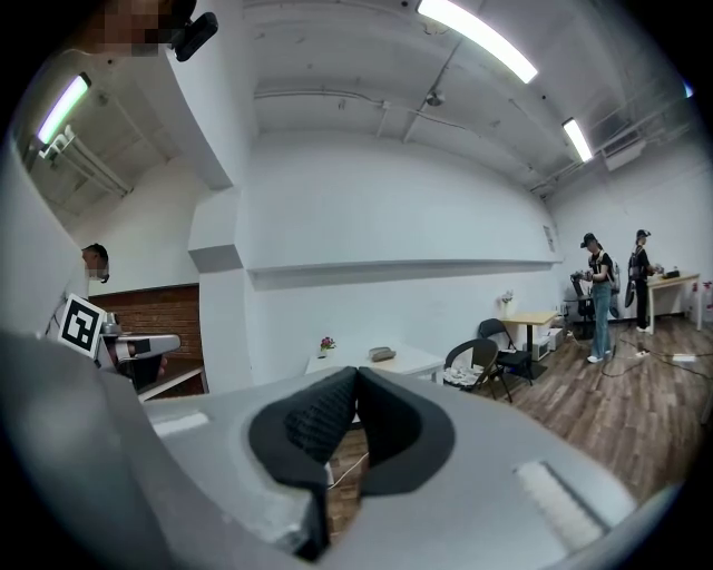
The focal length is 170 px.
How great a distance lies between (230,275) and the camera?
3.598 ft

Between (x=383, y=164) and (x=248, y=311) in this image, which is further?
(x=383, y=164)

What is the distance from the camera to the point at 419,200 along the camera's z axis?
158.3 centimetres

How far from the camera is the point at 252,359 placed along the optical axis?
108.2 cm

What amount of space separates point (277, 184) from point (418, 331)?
1.90m

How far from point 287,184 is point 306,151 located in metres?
0.47

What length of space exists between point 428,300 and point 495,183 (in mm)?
2383

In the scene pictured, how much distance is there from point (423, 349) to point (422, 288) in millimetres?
592

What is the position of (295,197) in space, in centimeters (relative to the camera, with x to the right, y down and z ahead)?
(-54.2, -74.7, 132.8)

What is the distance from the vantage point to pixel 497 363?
139.1 cm

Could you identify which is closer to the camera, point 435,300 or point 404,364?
point 404,364

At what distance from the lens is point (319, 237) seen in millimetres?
1311

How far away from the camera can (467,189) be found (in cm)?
180.2

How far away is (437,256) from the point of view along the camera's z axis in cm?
150.7

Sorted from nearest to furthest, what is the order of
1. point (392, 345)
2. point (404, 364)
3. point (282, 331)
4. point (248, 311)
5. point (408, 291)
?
point (404, 364) < point (248, 311) < point (282, 331) < point (392, 345) < point (408, 291)

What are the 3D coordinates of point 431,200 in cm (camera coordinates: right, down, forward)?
(79.2, -88.3, 161.9)

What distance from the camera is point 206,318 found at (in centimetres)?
101.0

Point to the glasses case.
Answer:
[382,354]
